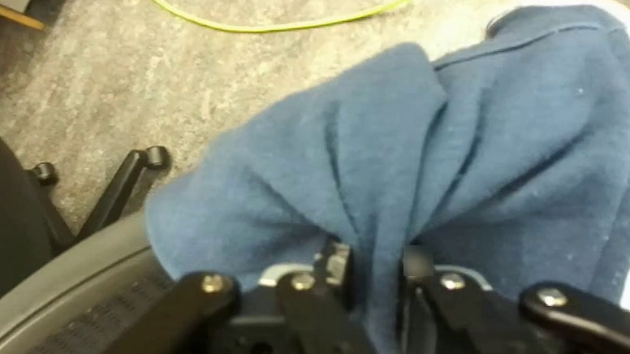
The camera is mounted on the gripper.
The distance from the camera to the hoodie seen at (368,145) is 0.153 m.
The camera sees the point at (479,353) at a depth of 0.098 m.
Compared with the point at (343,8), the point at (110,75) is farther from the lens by 0.184 m.
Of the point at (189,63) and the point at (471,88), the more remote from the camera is the point at (189,63).
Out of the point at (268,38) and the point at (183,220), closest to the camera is the point at (183,220).
